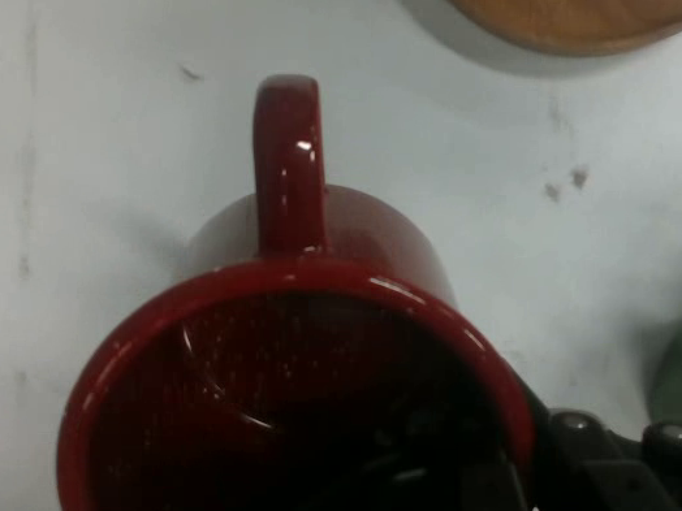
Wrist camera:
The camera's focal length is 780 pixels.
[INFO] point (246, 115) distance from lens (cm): 32
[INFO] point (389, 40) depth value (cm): 32
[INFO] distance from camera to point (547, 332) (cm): 30
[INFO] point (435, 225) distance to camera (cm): 31
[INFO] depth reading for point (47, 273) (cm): 32
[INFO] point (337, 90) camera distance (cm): 32
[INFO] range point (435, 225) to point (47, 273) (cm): 16
